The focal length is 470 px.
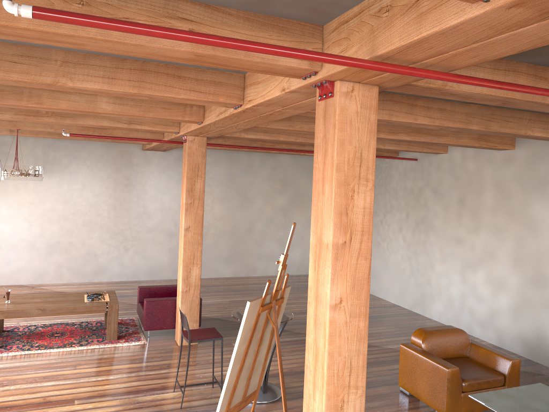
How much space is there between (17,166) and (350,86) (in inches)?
243

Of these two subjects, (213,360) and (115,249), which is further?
(115,249)

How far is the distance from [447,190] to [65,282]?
8.38 m

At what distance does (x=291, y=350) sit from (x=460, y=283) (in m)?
3.38

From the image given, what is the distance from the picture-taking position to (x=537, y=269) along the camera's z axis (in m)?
6.97

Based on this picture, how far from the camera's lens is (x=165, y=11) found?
8.11ft

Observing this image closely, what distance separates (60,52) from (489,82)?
3018mm

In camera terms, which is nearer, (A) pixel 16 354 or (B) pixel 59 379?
(B) pixel 59 379

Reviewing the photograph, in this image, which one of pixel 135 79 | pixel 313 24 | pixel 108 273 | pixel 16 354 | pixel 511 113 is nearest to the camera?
pixel 313 24

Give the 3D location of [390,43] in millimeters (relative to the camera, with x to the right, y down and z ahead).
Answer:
(537, -648, 2196)

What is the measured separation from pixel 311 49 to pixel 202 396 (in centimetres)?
422

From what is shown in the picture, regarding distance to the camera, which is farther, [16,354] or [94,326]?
[94,326]

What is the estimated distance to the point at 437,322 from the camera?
347 inches

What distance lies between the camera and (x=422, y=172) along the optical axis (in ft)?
30.9

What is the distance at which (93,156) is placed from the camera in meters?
10.8

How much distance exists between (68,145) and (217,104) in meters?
7.57

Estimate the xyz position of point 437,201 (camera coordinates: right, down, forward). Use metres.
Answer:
(3.08, 0.34, 8.97)

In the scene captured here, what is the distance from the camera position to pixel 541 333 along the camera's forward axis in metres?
6.86

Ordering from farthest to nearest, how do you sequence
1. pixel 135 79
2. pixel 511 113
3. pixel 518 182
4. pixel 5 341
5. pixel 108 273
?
pixel 108 273
pixel 518 182
pixel 5 341
pixel 511 113
pixel 135 79

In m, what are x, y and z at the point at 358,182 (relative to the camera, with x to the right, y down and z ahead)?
(0.52, -0.01, 2.93)

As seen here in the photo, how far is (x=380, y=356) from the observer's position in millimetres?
6882

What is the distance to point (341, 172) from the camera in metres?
2.88

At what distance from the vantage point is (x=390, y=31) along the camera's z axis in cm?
220
